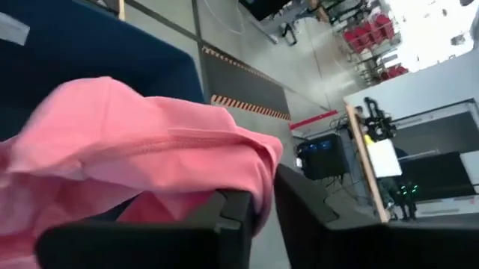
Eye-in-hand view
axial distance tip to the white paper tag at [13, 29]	194mm
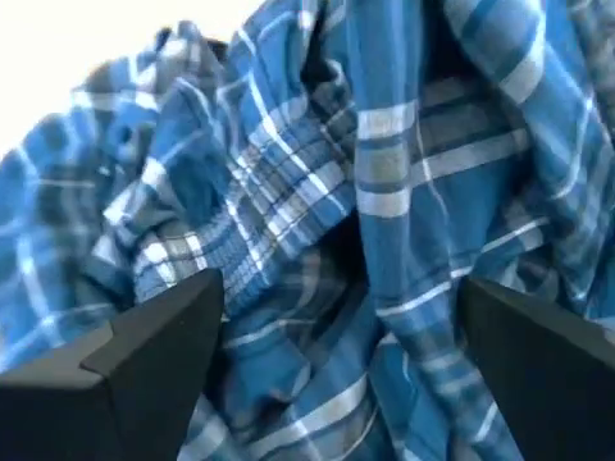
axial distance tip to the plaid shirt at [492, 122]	5mm
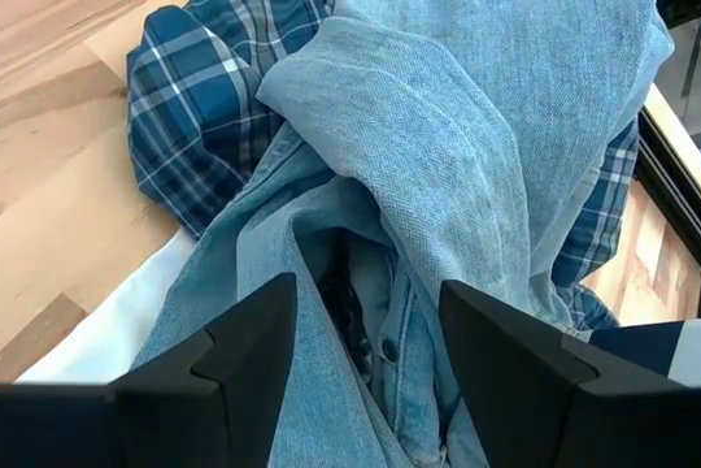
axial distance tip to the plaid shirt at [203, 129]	105mm
